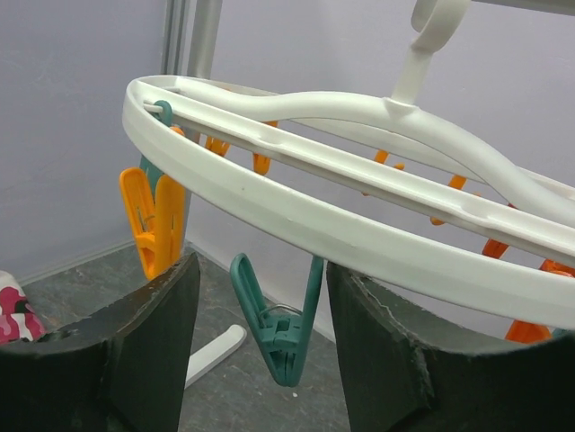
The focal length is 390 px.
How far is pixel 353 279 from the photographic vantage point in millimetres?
113

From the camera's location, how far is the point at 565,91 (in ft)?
1.61

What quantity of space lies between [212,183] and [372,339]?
7.4 cm

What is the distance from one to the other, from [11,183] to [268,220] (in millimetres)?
691

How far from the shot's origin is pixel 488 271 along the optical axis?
11.3 cm

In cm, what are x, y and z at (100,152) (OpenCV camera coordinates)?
(-37.3, -12.6, 75.1)

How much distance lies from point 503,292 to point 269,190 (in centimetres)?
7.5

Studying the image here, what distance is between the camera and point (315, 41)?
2.102 ft

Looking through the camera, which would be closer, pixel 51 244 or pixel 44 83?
pixel 44 83

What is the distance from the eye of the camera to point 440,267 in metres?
0.11

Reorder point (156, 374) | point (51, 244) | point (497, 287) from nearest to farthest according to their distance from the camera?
point (156, 374)
point (497, 287)
point (51, 244)

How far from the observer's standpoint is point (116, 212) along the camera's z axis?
0.85m

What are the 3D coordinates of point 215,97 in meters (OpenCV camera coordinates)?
(-0.052, -0.084, 0.274)

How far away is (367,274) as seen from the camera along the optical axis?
119 millimetres

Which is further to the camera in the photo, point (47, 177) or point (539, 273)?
point (47, 177)

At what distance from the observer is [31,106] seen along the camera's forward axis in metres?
0.61

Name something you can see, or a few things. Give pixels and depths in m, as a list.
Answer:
- teal clip (278, 333): 0.147 m

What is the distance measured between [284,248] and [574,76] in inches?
20.13
